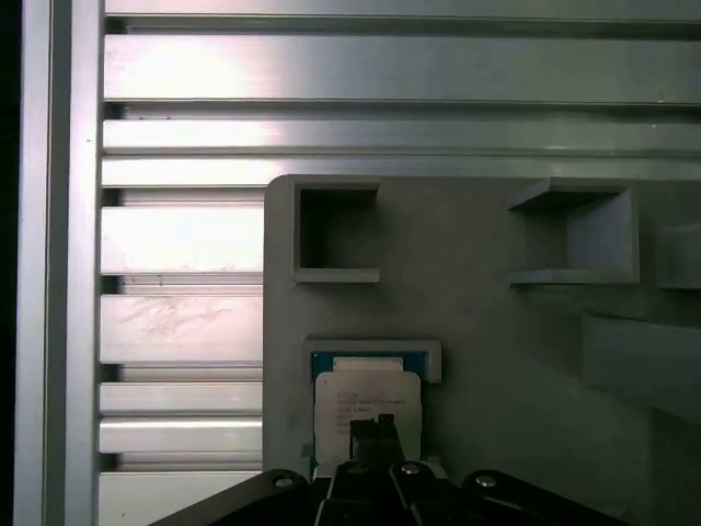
How far away from the viewer does pixel (153, 109) sit, in mm? 201
What's the z-distance of pixel (82, 100) from the camera, in mm? 198
Seen from the camera, which is farther off, the cpu near (367, 398) or pixel (185, 34)? pixel (185, 34)
I want to know how far pixel (159, 208) is from the camera. In mm, please. 197
What's the camera depth reading for pixel (55, 365), in mm? 195
Could you tell me how far apart pixel (641, 413) and the cpu near (367, 398) really are, in mm? 125
Can you tell how far pixel (641, 413) is from the camera, in mm? 193
If I'm looking through this camera, how far away is pixel (162, 445), in mm? 195
